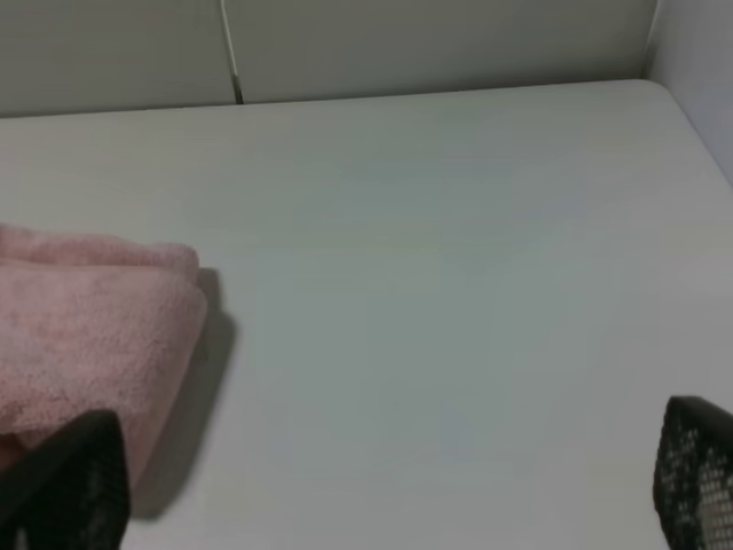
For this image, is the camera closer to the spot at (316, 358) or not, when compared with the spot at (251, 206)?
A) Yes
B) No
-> A
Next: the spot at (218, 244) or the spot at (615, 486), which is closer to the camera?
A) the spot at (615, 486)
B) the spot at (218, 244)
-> A
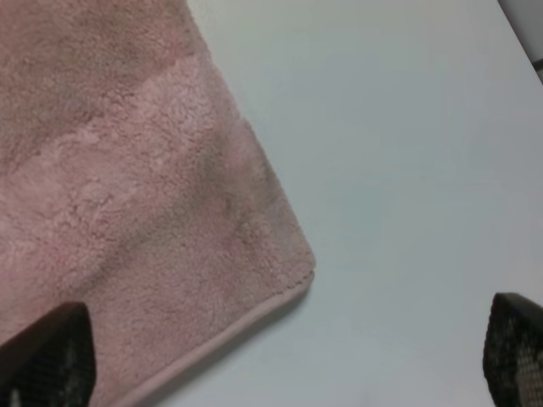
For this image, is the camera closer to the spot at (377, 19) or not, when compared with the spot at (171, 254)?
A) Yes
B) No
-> B
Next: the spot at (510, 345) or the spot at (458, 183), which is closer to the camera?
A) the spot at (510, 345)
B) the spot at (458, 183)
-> A
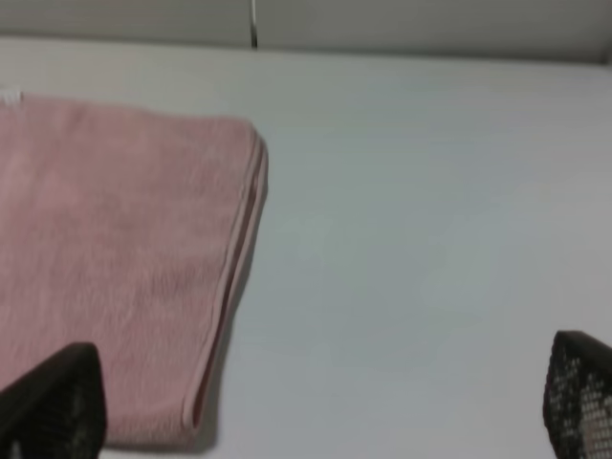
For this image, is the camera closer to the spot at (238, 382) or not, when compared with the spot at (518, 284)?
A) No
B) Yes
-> B
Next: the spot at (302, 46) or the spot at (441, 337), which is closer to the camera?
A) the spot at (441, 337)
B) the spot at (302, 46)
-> A
